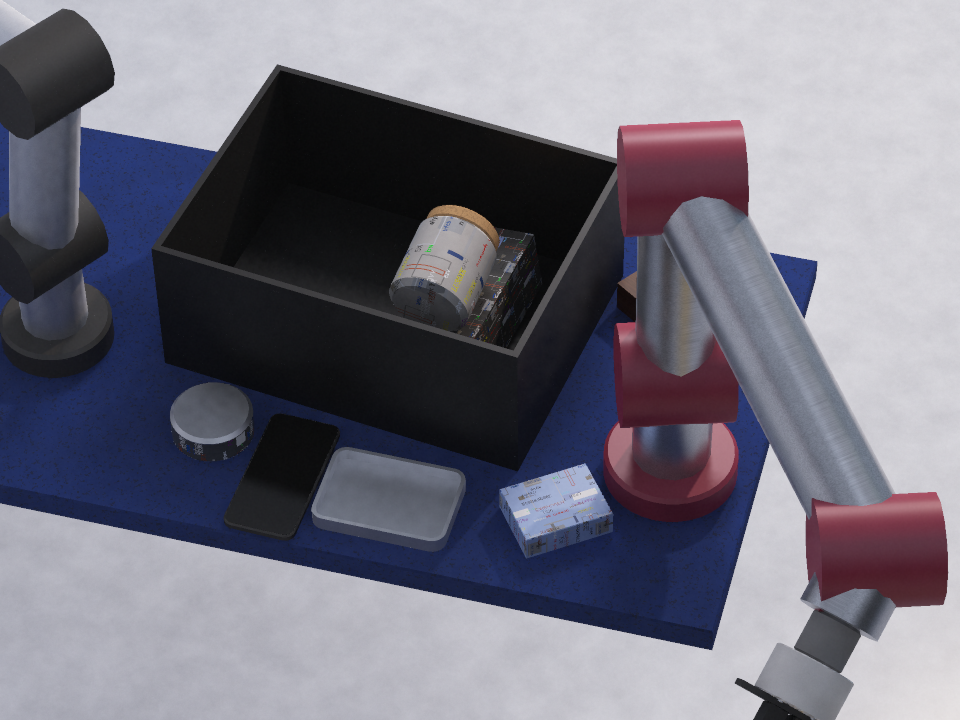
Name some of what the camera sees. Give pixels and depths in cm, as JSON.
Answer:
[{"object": "box", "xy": [556, 510], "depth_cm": 319.3}, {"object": "can", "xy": [212, 422], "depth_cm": 326.9}]

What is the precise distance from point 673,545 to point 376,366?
1.143 ft

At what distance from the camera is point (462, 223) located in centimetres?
326.5

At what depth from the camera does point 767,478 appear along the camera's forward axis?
4181 mm

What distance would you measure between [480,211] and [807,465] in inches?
27.48

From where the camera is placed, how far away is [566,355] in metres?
3.321

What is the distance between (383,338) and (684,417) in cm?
31.4

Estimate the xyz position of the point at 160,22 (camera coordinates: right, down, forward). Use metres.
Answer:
(-0.478, -0.504, 4.804)

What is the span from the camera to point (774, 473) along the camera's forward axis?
4.187 meters

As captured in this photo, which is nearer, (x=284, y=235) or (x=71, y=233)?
(x=71, y=233)

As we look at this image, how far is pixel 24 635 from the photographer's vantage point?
13.180 feet

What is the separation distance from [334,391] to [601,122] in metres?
1.440

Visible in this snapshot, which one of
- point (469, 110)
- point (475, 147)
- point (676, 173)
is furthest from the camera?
point (469, 110)

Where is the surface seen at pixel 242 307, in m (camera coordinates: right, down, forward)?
(-0.241, -0.053, 3.258)

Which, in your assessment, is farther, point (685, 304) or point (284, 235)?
point (284, 235)

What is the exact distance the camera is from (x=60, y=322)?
333.2 centimetres

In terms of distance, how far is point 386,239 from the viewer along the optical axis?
349.1 centimetres

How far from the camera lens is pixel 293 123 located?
3.482 meters
